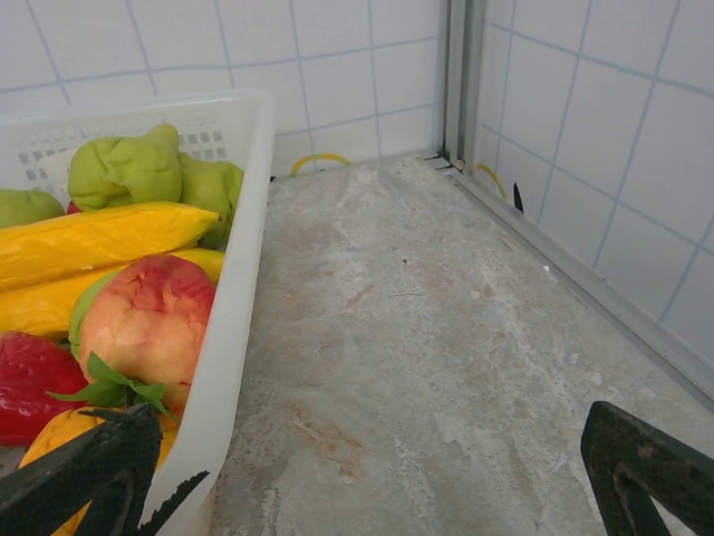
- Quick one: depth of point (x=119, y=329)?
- 15.7 cm.
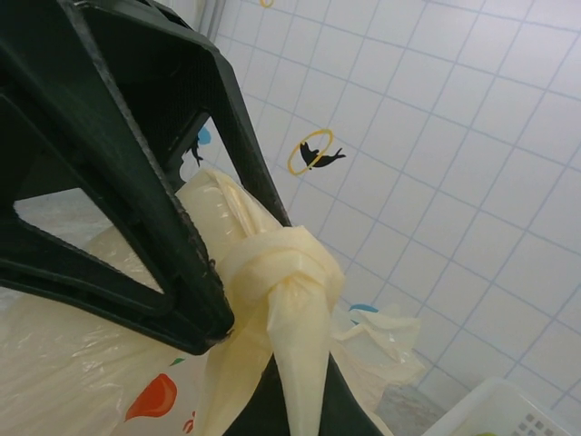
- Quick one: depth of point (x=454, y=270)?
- 51.5 cm.
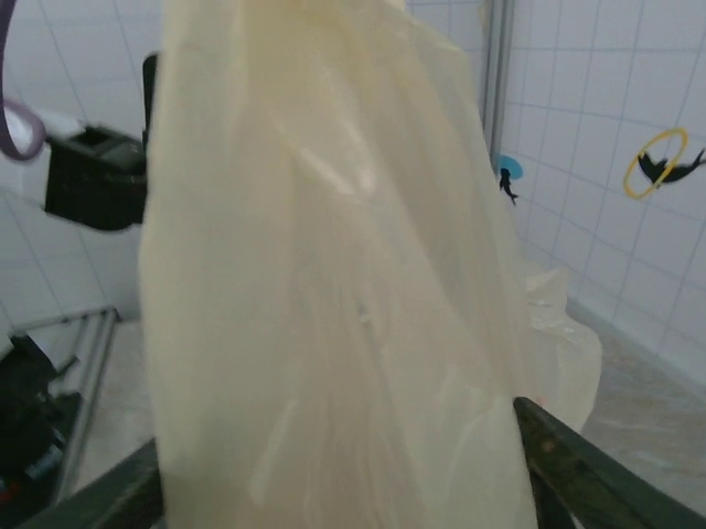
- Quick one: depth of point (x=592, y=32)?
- 59.7 cm.
